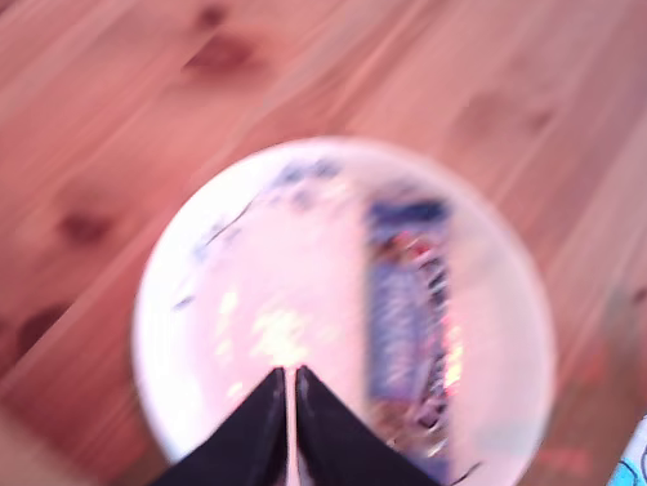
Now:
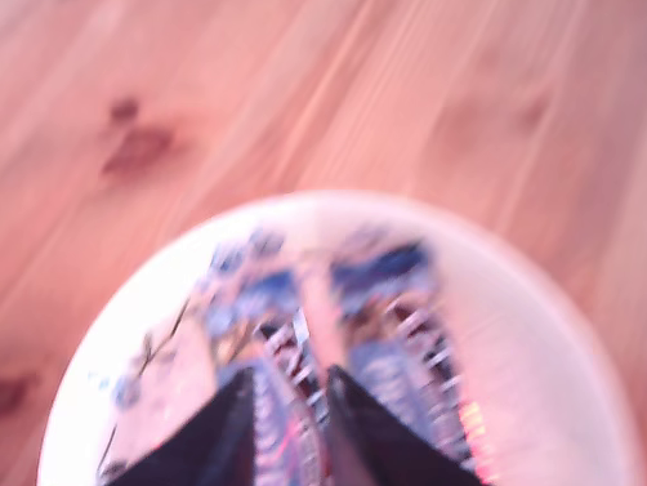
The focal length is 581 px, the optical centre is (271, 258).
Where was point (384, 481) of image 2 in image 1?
on the gripper
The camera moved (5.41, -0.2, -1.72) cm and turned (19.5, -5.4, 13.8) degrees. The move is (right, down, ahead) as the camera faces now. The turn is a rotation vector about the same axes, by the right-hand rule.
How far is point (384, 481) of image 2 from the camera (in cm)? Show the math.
Same point in image 1: it moves with the camera, so can't triangulate
Estimated depth ≈ 8.2 cm
